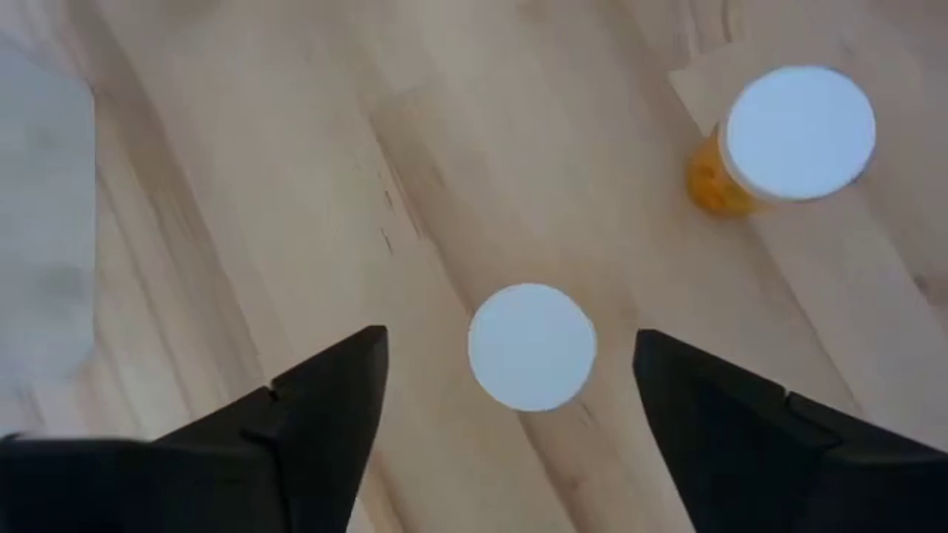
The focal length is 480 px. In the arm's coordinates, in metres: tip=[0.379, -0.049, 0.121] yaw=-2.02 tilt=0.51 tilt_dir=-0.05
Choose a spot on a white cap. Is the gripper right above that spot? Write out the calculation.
White cap: pixel (531, 335)
Spot straight below the gripper: (544, 344)
Error right in the picture ≈ -0.005 m
Error up in the picture ≈ 0.004 m
Picture right, in the arm's axes = (cos(yaw), sin(yaw)) = (cos(-2.02), sin(-2.02)) = (-0.434, -0.901)
Picture up, in the arm's axes = (-sin(yaw), cos(yaw)) = (0.901, -0.434)
Move = error right × picture right + error up × picture up = -0.005 × (-0.434, -0.901) + 0.004 × (0.901, -0.434) = (0.006, 0.003) m
Goal = tip + move = (0.379, -0.049) + (0.006, 0.003) = (0.385, -0.046) m
Length of the move = √(0.006² + 0.003²) = 0.007 m
Lined up (within 0.02 m)? 0.007 < 0.02, so yes
